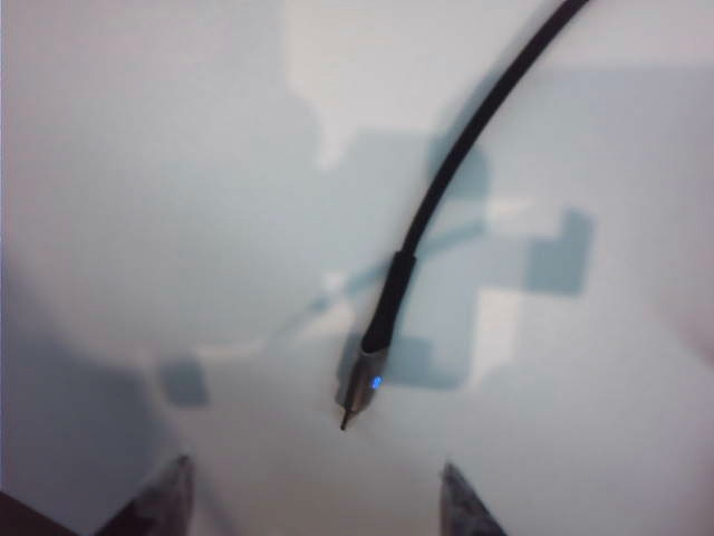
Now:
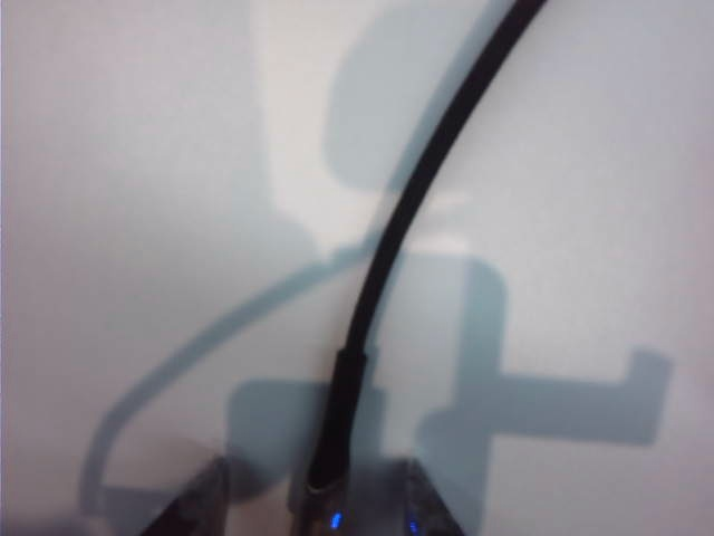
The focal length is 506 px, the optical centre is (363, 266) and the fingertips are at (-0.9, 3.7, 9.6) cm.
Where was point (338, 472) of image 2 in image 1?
[382, 346]
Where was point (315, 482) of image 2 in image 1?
[365, 349]
